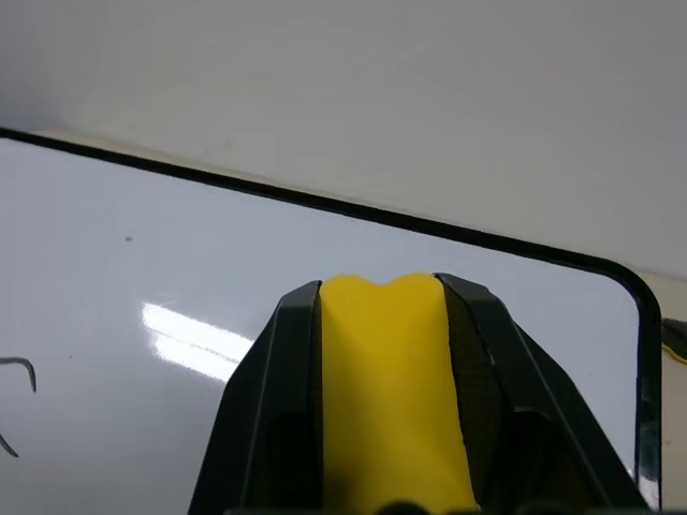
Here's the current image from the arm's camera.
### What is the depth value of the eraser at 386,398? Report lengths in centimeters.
Roughly 8.4 centimeters.

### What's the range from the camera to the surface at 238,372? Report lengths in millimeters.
69 millimeters from the camera.

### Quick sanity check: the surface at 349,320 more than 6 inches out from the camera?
No.

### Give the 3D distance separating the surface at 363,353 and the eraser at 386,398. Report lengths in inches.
Around 0.4 inches, point to point.

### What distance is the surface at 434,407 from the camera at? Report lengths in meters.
It's 0.083 meters away.

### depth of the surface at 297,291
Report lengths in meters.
0.095 meters or so.

